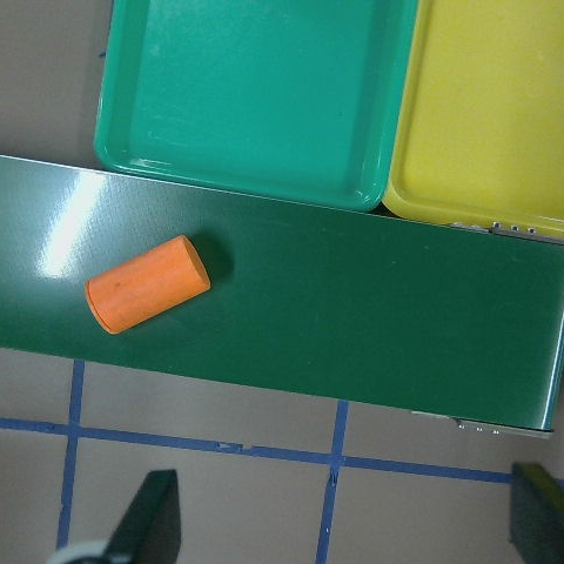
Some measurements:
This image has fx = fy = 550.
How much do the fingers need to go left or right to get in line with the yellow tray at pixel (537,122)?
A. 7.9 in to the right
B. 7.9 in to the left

A. 7.9 in to the right

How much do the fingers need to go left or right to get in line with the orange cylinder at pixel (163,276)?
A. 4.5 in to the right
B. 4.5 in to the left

B. 4.5 in to the left

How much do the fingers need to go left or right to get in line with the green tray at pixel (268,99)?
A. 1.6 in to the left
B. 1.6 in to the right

A. 1.6 in to the left

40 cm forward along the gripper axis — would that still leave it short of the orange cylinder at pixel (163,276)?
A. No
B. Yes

A. No

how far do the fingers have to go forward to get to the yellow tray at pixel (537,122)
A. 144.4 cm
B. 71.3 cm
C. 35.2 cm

C. 35.2 cm

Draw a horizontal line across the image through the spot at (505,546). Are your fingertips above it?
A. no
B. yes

B. yes

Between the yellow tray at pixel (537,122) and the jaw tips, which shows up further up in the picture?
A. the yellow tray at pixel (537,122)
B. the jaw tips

A. the yellow tray at pixel (537,122)

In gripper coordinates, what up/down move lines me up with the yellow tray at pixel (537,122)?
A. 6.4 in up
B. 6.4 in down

A. 6.4 in up

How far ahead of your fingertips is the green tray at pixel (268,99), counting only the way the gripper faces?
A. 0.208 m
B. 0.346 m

B. 0.346 m

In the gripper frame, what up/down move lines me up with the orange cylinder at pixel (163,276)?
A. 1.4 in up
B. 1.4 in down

A. 1.4 in up

